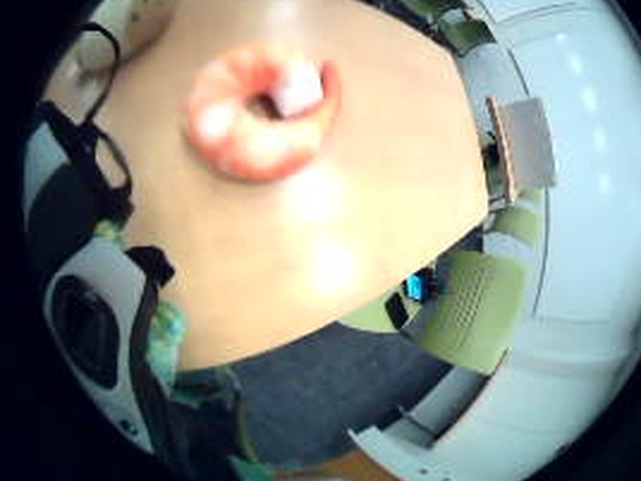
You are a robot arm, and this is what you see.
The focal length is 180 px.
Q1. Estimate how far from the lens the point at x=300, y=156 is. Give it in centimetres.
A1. 12.2 cm

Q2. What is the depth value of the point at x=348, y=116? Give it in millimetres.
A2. 167 mm

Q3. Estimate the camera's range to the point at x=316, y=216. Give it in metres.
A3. 0.166 m

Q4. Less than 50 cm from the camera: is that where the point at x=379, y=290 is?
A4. yes

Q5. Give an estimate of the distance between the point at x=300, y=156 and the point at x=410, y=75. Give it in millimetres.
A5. 279 mm

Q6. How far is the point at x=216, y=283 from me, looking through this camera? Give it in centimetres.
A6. 13.6 cm

